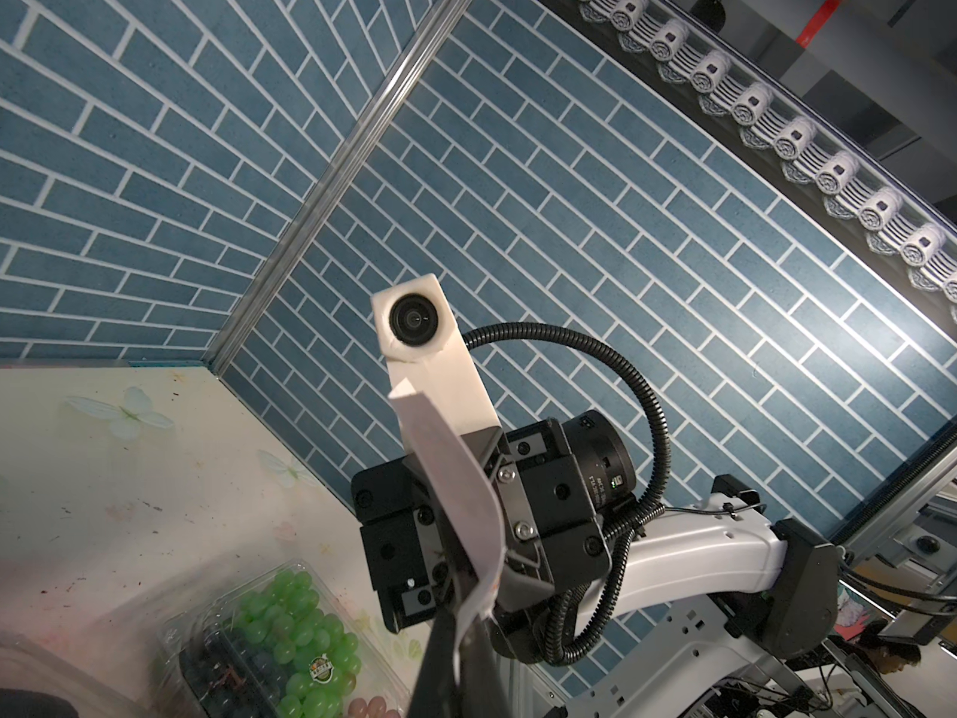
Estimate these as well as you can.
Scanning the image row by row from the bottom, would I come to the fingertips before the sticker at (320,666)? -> No.
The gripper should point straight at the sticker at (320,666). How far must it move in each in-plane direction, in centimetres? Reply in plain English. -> 11.5 cm left and 26.5 cm down in the end effector's frame.
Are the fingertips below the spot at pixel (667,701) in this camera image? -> No.
